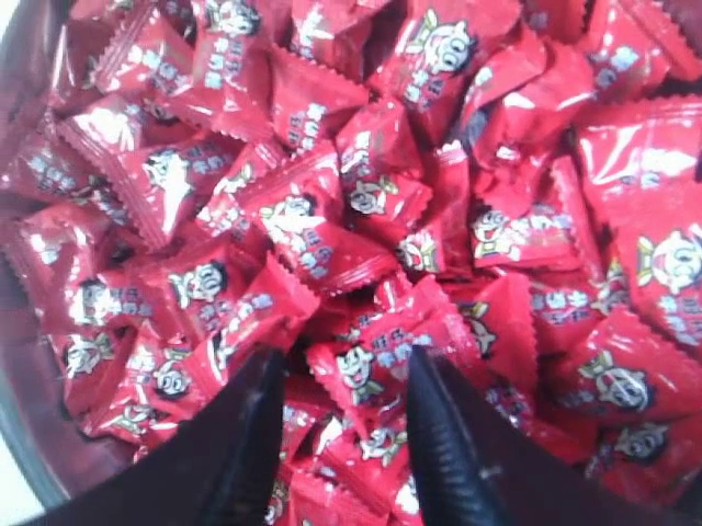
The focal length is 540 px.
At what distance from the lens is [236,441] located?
7.8 centimetres

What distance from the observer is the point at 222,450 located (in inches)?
2.97

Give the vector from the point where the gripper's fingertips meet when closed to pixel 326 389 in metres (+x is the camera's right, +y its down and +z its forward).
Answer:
(-0.006, 0.010, 0.033)

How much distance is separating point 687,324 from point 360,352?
0.235 ft

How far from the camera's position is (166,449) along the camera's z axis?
0.249 feet

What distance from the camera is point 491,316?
13.5 centimetres

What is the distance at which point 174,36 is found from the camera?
15.4cm

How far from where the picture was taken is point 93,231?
16.0 centimetres

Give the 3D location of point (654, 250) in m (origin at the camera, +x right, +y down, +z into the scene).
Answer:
(0.065, 0.002, 0.116)

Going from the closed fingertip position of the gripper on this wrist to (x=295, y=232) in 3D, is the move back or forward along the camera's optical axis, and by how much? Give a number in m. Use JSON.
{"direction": "forward", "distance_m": 0.021}

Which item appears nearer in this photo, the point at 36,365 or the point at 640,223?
the point at 640,223

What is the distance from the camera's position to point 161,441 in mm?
176

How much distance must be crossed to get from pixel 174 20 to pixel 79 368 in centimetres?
11.7

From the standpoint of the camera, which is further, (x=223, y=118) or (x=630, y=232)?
(x=223, y=118)

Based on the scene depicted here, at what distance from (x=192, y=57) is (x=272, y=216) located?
0.177 ft

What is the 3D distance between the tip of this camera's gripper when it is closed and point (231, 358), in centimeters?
3.5

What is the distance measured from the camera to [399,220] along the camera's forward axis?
13.9 cm

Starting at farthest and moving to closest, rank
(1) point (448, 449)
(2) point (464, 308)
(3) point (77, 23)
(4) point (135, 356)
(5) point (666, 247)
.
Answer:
(4) point (135, 356) → (3) point (77, 23) → (2) point (464, 308) → (5) point (666, 247) → (1) point (448, 449)

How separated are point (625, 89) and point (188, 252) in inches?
4.70

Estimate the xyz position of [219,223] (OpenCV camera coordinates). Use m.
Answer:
(-0.038, -0.005, 0.158)

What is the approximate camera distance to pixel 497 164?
0.436 ft

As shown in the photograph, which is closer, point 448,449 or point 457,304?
point 448,449

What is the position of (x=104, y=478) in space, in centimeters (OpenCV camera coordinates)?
(-8.3, 8.1, 18.5)

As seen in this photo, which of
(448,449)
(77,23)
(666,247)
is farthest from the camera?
(77,23)

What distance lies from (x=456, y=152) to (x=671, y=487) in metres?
0.089

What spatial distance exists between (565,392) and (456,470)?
7.0 centimetres

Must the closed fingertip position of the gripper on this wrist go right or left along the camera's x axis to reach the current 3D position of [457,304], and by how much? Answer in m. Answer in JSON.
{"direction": "right", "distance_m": 0.028}
